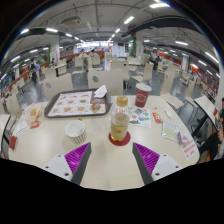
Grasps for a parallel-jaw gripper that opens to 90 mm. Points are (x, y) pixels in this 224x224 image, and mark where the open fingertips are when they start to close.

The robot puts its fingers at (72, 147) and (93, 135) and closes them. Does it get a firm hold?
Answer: No

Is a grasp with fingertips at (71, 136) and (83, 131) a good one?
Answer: No

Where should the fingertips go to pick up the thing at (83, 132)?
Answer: [[67, 138], [87, 129]]

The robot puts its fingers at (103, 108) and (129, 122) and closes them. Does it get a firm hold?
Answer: No

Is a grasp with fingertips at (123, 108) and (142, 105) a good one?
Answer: No

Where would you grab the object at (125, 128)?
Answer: [[109, 113], [133, 105]]

